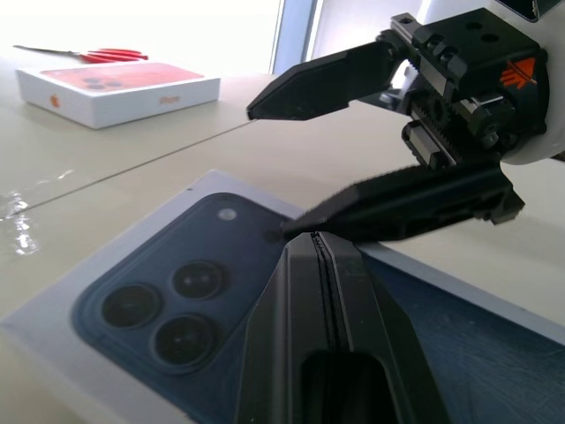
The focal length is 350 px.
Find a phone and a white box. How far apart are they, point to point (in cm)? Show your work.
Phone: at (165, 314), depth ≈ 9.3 cm
White box: at (99, 96), depth ≈ 27.8 cm
Gap in the image plane ≈ 16.8 cm
Depth gap = 27.8 − 9.3 = 18.5 cm
Distance = √(gap in the image plane² + depth gap²) = √(16.8² + 18.5²) = 25.0 cm
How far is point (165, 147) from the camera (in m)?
0.289
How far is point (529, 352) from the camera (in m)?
0.107
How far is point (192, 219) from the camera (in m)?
0.125
